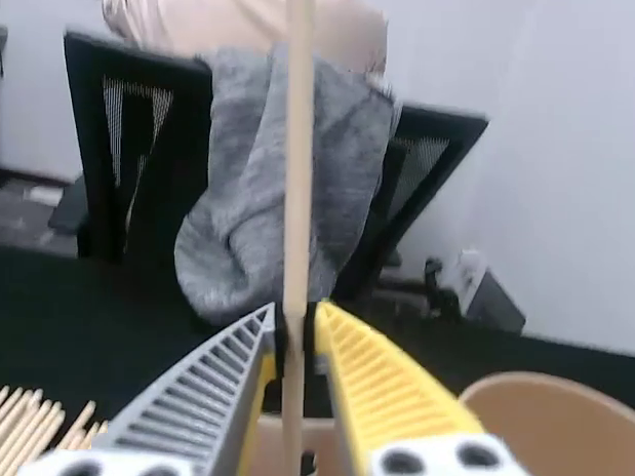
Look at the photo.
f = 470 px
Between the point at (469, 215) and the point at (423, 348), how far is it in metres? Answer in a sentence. The point at (423, 348) and the point at (469, 215) are 1.220 metres apart.
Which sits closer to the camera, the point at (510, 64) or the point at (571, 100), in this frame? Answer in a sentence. The nearer to the camera, of the point at (510, 64) and the point at (571, 100), is the point at (571, 100).
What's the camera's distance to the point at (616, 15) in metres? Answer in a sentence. The point at (616, 15) sits 1.107 metres from the camera.
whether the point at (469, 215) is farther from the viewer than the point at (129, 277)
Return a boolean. true
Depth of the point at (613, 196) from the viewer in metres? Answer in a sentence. The z-distance from the camera to the point at (613, 196) is 1.032 metres.
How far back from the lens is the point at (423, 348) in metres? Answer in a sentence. The depth of the point at (423, 348) is 0.475 metres.
